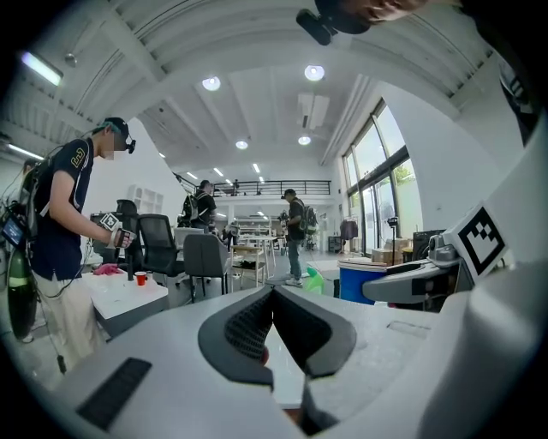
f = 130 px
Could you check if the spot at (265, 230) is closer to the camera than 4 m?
no
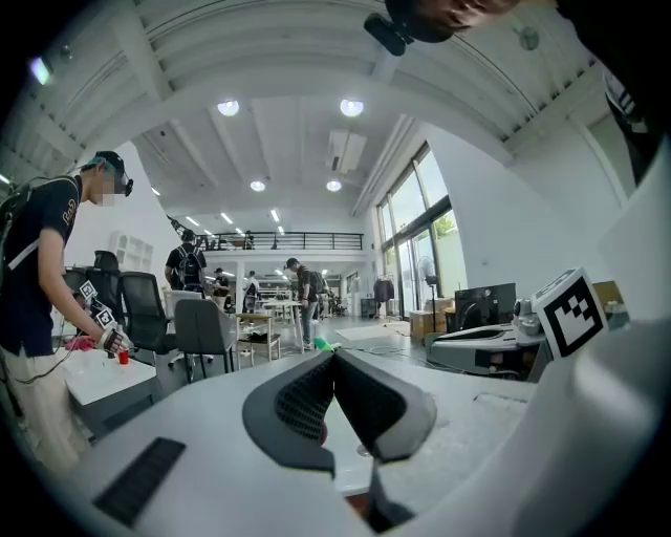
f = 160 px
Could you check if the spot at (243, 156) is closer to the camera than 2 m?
no
